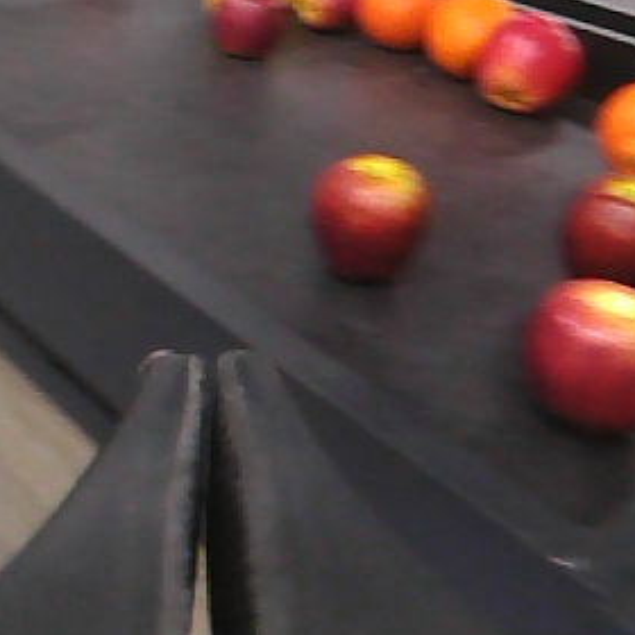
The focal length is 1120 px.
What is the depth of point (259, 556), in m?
0.079
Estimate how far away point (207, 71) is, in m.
1.146
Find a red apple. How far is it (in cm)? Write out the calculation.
Position in the image: (373, 198)
Opposite edges: (371, 155), (371, 282)
Apparent size = 282 - 155 = 127 px
Physical size ≈ 8.2 cm
Distance = focal length * physical size / apparent size = 1120 * 8.2 / 127 = 72.3 cm
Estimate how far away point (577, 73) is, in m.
1.097
